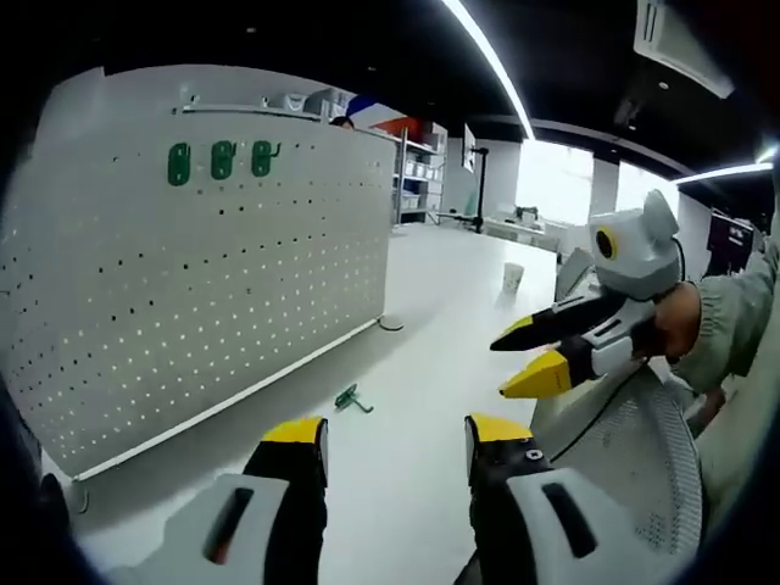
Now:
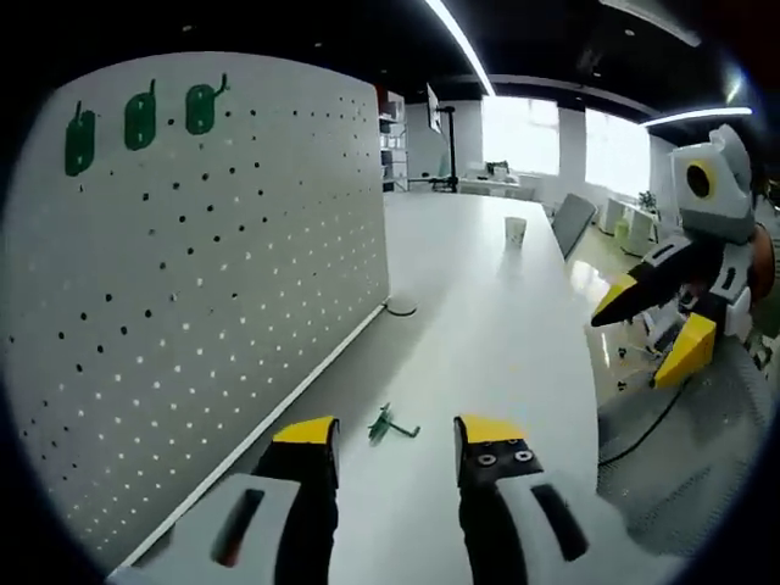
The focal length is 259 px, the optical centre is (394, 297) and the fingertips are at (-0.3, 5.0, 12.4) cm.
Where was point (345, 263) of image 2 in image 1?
[348, 281]
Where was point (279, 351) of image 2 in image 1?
[273, 339]
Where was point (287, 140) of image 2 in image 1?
[320, 189]
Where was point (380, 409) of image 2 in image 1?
[348, 387]
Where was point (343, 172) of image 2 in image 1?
[359, 214]
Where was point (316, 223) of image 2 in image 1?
[330, 247]
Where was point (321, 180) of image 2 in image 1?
[339, 218]
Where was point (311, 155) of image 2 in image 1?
[336, 200]
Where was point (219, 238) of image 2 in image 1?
[246, 250]
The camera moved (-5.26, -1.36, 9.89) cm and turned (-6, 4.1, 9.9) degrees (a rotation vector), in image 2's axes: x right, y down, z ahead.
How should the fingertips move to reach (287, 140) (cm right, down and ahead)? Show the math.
In image 1: (320, 189)
Lens distortion: too large to triangulate
Estimated depth ~ 19.7 cm
Right of the camera ~ -10.2 cm
Down from the camera ~ -14.9 cm
Offset = (right, down, depth) - fingertips = (-10.2, -14.9, 19.7) - (-0.3, 5.0, 12.4) = (-9.9, -19.9, 7.3) cm
Between the fingers? no
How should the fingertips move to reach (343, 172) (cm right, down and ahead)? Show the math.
In image 1: (359, 214)
Lens distortion: too large to triangulate
Estimated depth ~ 28.2 cm
Right of the camera ~ -6.2 cm
Down from the camera ~ -15.1 cm
Offset = (right, down, depth) - fingertips = (-6.2, -15.1, 28.2) - (-0.3, 5.0, 12.4) = (-5.9, -20.1, 15.8) cm
Between the fingers? no
